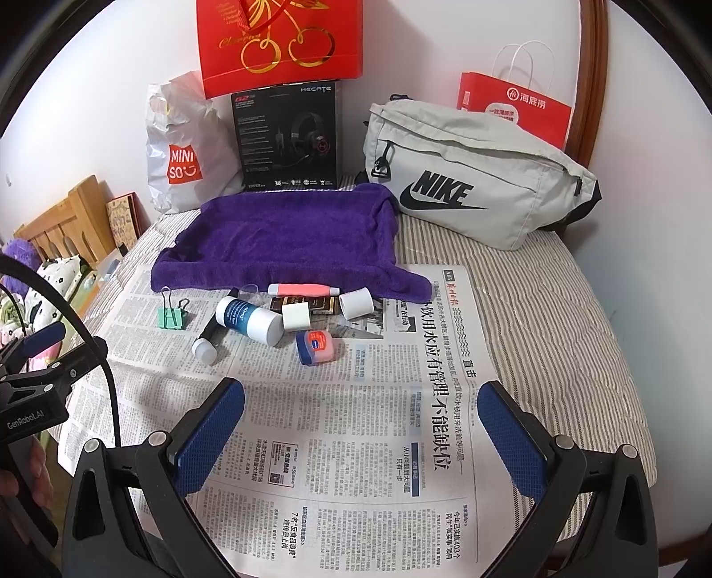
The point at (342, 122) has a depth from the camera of 504 millimeters.
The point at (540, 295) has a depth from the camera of 340 millimeters.
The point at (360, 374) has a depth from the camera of 260 millimeters.
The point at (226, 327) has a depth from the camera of 299 millimeters.
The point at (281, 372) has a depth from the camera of 260 millimeters.
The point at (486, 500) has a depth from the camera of 173 millimeters.
